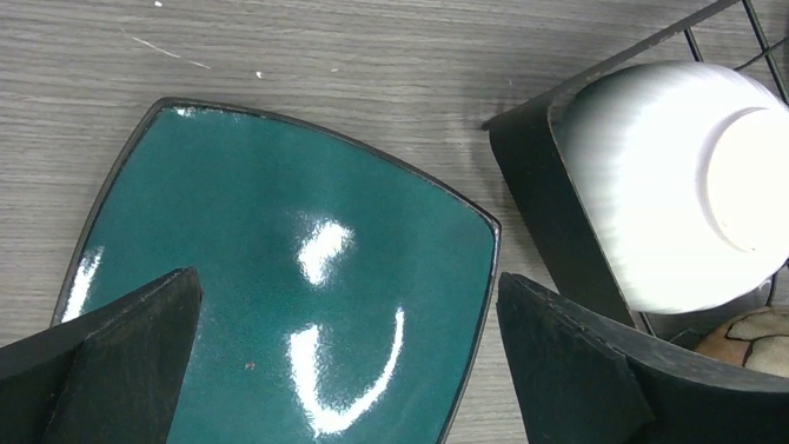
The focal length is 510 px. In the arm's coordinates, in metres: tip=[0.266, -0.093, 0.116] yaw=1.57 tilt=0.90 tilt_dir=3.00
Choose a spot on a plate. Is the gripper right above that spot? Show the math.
Plate: at (336, 246)
Spot straight below the gripper: (315, 261)
Gap right in the image ~ 0.010 m
Gap up in the image ~ 0.006 m
Image right, in the arm's axes = (cos(yaw), sin(yaw)) = (cos(1.57), sin(1.57)) = (0.001, 1.000)
Image up, in the arm's axes = (-sin(yaw), cos(yaw)) = (-1.000, 0.001)
Move = gap right * image right + gap up * image up = 0.010 * (0.001, 1.000) + 0.006 * (-1.000, 0.001) = (-0.006, 0.010) m
Target = tip + move = (0.266, -0.093) + (-0.006, 0.010) = (0.260, -0.083) m
Distance to move = sqrt((-0.006)**2 + 0.010**2) = 0.012 m
Lined up (within 0.02 m)? 0.012 < 0.02, so yes
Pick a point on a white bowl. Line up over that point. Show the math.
White bowl: at (697, 161)
Spot straight below the gripper: (315, 261)
Gap right in the image ~ 0.132 m
Gap up in the image ~ 0.039 m
Image right, in the arm's axes = (cos(yaw), sin(yaw)) = (cos(1.57), sin(1.57)) = (0.001, 1.000)
Image up, in the arm's axes = (-sin(yaw), cos(yaw)) = (-1.000, 0.001)
Move = gap right * image right + gap up * image up = 0.132 * (0.001, 1.000) + 0.039 * (-1.000, 0.001) = (-0.039, 0.132) m
Target = tip + move = (0.266, -0.093) + (-0.039, 0.132) = (0.227, 0.039) m
Distance to move = sqrt((-0.039)**2 + 0.132**2) = 0.138 m
Already lined up (within 0.02 m)? 0.138 >= 0.02, so no
